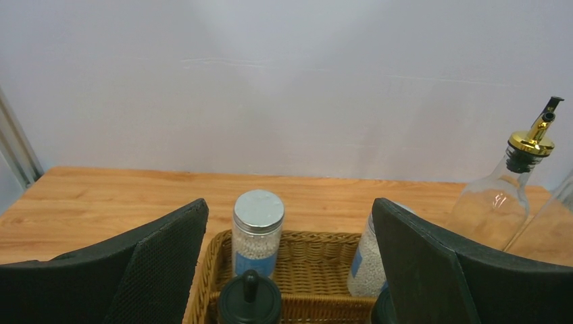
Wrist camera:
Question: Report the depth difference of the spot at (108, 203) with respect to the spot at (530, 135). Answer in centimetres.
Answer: 25 centimeters

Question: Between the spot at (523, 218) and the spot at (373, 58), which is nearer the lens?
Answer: the spot at (523, 218)

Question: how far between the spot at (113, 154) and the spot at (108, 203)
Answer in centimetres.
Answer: 11 centimeters

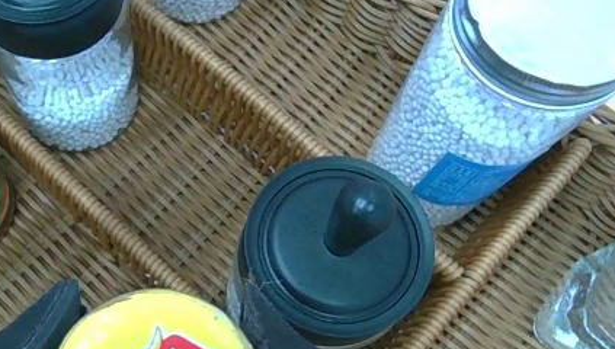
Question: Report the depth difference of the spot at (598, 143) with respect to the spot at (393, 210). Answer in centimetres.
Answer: 13 centimeters

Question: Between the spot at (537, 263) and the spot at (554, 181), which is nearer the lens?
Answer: the spot at (554, 181)

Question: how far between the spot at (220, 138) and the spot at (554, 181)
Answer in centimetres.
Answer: 16 centimeters

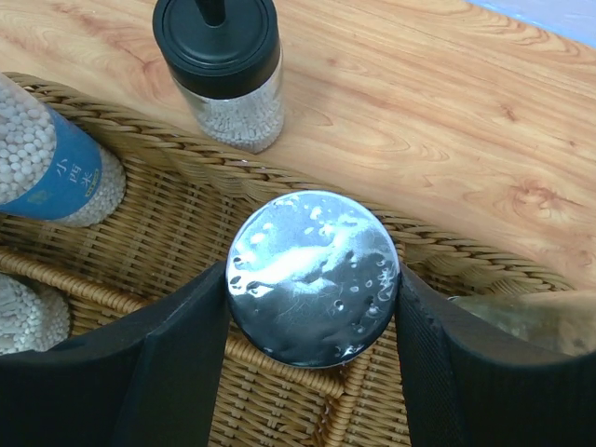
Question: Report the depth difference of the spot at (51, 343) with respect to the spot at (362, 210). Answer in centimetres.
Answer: 12 centimeters

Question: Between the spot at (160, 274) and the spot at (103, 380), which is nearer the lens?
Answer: the spot at (103, 380)

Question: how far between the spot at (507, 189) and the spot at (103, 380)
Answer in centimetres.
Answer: 31 centimeters

